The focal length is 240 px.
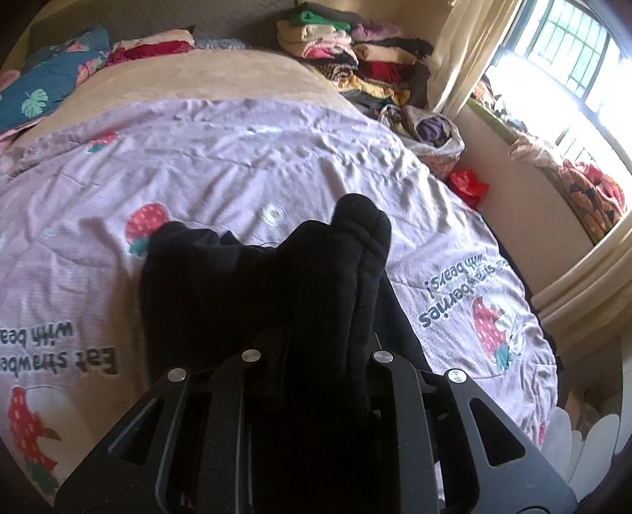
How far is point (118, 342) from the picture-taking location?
0.458ft

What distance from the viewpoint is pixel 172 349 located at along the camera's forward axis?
14.3 cm

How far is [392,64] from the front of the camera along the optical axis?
1173 millimetres

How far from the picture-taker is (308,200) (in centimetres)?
30.8

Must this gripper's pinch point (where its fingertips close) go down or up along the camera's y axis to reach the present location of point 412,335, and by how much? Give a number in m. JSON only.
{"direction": "down", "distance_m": 0.041}

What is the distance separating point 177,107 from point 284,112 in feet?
0.71

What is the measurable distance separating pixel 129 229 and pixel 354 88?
1442mm

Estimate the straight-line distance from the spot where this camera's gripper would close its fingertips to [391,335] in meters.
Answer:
0.10

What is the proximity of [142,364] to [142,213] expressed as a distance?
166 mm

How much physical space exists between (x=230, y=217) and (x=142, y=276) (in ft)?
0.38

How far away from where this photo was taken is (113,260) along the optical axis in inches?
7.00

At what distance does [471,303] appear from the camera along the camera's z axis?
0.919 ft

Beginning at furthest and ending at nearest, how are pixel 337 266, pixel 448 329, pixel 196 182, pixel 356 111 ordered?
pixel 356 111, pixel 196 182, pixel 448 329, pixel 337 266

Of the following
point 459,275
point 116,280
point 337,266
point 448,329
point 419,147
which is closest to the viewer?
point 337,266

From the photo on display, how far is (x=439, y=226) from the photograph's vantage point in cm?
35.9

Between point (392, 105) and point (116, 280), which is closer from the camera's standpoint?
point (116, 280)

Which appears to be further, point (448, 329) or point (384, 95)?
point (384, 95)

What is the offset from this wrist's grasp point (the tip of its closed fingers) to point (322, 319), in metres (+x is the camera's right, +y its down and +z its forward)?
(0.003, -0.009, -0.040)

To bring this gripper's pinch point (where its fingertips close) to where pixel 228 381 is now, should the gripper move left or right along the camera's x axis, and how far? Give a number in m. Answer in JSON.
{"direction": "left", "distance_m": 0.027}

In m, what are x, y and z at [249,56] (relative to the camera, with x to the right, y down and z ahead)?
(-0.335, -0.986, 0.901)

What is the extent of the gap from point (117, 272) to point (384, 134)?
1.990 ft

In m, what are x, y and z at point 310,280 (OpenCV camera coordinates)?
(-0.002, 0.012, 0.102)

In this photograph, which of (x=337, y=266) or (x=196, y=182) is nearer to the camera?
(x=337, y=266)

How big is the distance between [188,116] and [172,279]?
1.200 ft

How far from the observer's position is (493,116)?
1.08 meters

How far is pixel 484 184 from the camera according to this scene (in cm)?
125.5

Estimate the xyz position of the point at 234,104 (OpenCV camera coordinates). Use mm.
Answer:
(-159, -289, 398)
